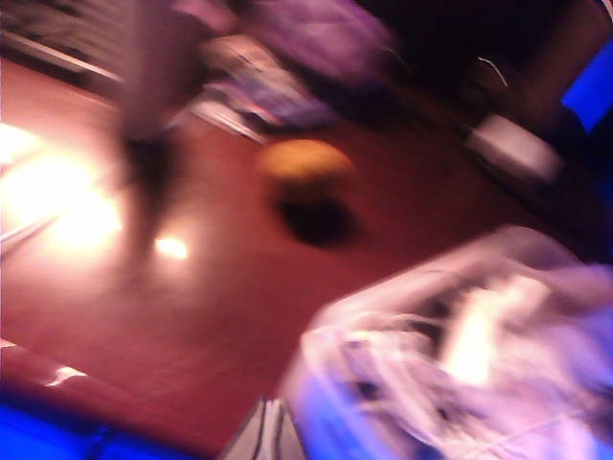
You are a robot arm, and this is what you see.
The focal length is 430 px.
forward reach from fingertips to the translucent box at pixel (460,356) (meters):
0.135
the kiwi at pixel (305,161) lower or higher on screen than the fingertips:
higher
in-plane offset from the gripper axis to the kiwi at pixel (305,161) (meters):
left: 0.002, down: 0.049
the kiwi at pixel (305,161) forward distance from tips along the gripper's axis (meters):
0.290
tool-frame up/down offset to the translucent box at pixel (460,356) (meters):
down: 0.119
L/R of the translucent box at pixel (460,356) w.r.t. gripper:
right
